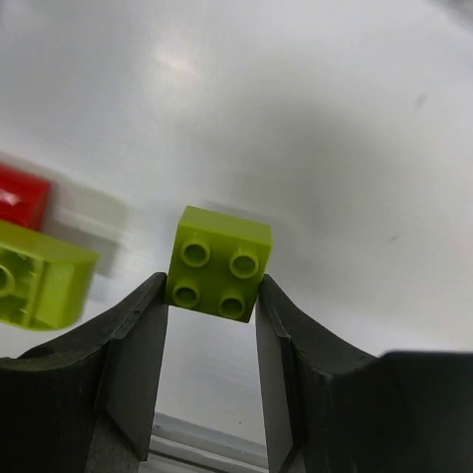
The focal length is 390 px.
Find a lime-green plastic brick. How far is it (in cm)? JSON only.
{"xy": [13, 275], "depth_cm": 14.1}
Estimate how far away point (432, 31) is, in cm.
15.7
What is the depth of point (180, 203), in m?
0.175
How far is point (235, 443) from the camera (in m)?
0.218
